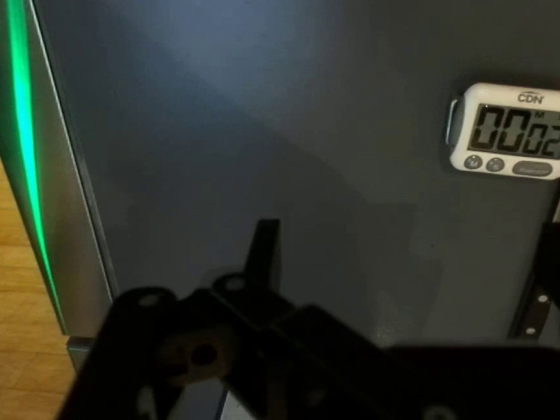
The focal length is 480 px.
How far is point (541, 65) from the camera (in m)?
0.315
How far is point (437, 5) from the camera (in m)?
0.303
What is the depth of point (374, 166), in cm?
36.2
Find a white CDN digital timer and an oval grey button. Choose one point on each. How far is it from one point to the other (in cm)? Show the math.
White CDN digital timer: at (514, 126), depth ≈ 31.2 cm
Oval grey button: at (526, 168), depth ≈ 32.5 cm
Offset in the image plane ≈ 3.0 cm
Depth offset = 32.5 − 31.2 = 1.3 cm
Distance = √(offset in the image plane² + depth offset²) = √(3.0² + 1.3²) = 3.3 cm
